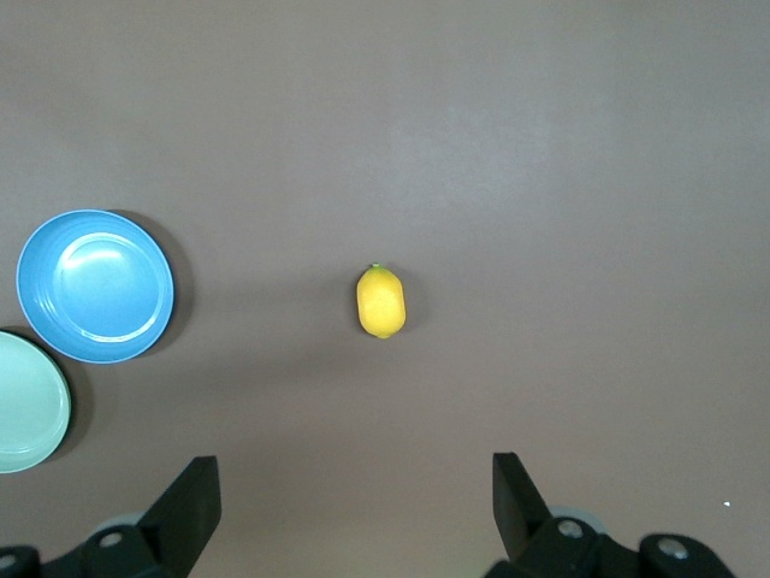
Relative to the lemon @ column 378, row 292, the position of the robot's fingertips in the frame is lower.
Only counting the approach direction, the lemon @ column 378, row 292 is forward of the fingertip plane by 38.7 cm.
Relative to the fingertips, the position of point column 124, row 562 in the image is lower.
